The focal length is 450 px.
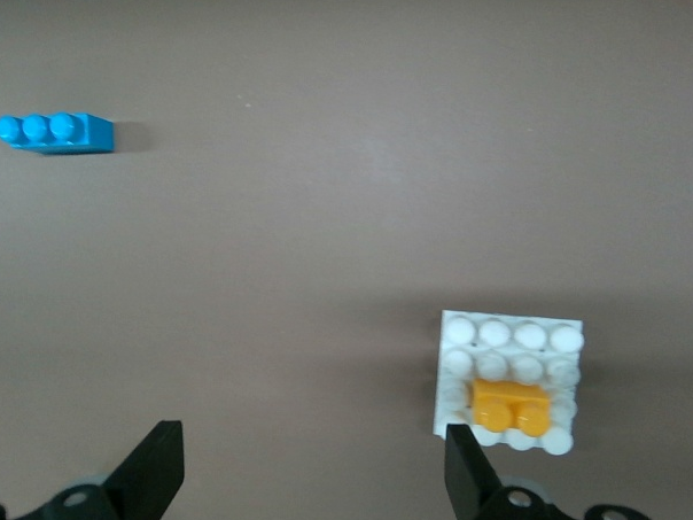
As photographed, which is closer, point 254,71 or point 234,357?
point 254,71

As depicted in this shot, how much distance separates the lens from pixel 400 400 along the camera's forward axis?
1.494 ft

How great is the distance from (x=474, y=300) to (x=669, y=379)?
0.619 ft

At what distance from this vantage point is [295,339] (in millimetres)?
470

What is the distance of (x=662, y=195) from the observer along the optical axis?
0.396 m

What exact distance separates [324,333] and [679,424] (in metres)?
0.345

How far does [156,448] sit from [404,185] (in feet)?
1.154

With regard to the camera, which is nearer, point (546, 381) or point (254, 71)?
point (546, 381)

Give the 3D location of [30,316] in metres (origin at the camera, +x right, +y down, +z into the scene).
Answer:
(-0.380, 0.068, 0.527)

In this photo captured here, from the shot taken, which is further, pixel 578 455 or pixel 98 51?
pixel 98 51

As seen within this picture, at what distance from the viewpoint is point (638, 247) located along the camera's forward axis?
0.403m

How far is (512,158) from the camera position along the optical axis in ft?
1.368

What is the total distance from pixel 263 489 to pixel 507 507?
458mm

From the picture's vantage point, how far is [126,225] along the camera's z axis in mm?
495

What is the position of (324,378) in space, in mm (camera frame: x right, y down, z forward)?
(-24, 125, 468)

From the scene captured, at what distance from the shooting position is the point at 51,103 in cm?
49.9

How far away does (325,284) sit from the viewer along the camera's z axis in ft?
1.508

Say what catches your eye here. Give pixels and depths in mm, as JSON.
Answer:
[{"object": "blue three-stud brick", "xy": [54, 134], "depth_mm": 445}]
